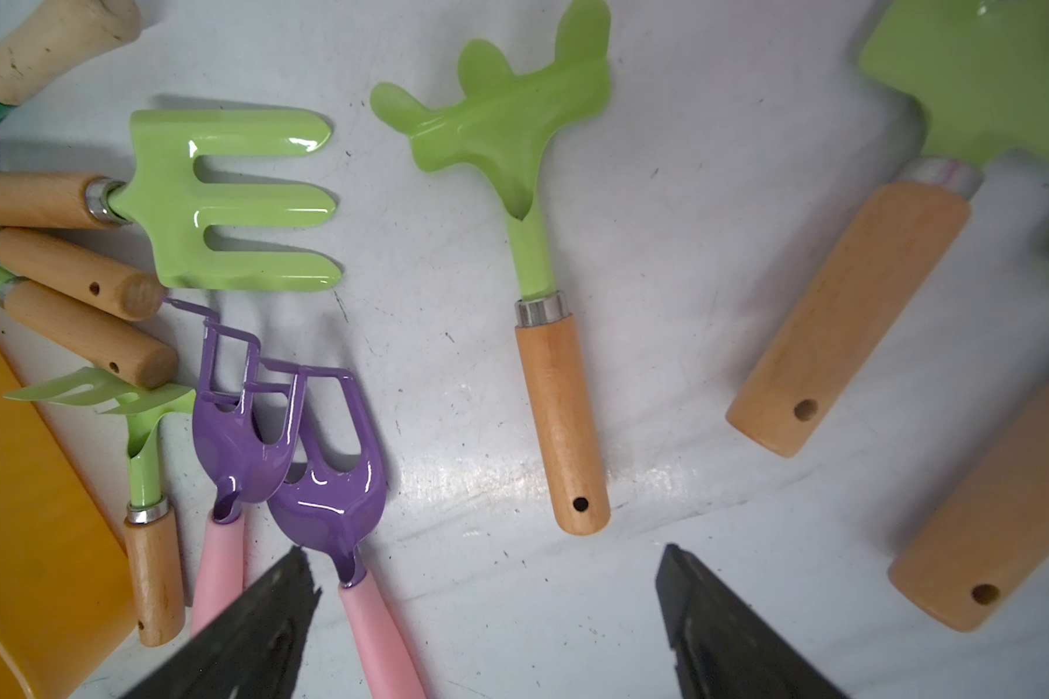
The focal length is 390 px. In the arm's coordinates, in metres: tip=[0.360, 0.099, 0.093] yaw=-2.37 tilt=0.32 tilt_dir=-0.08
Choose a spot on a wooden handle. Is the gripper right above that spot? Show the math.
Wooden handle: pixel (560, 399)
Spot straight below the gripper: (531, 433)
Error right in the image: about 0.012 m
Error up in the image: about 0.023 m
Image right, in the arm's axes = (cos(yaw), sin(yaw)) = (cos(-2.37), sin(-2.37)) = (-0.717, -0.697)
Image up, in the arm's axes = (-sin(yaw), cos(yaw)) = (0.697, -0.717)
Move = error right * image right + error up * image up = 0.012 * (-0.717, -0.697) + 0.023 * (0.697, -0.717) = (0.007, -0.025) m
Target = tip + move = (0.360, 0.099) + (0.007, -0.025) = (0.367, 0.074) m
Length of the move = sqrt(0.007^2 + (-0.025)^2) = 0.026 m
Lined up (within 0.02 m)? 0.026 >= 0.02, so no
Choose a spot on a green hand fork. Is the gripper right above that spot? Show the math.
Green hand fork: pixel (225, 199)
Spot straight below the gripper: (531, 433)
Error right in the image: about -0.132 m
Error up in the image: about 0.091 m
Image right, in the arm's axes = (cos(yaw), sin(yaw)) = (cos(-2.37), sin(-2.37)) = (-0.717, -0.697)
Image up, in the arm's axes = (-sin(yaw), cos(yaw)) = (0.697, -0.717)
Move = error right * image right + error up * image up = -0.132 * (-0.717, -0.697) + 0.091 * (0.697, -0.717) = (0.158, 0.027) m
Target = tip + move = (0.360, 0.099) + (0.158, 0.027) = (0.518, 0.126) m
Length of the move = sqrt(0.158^2 + 0.027^2) = 0.160 m
Lined up (within 0.02 m)? 0.160 >= 0.02, so no
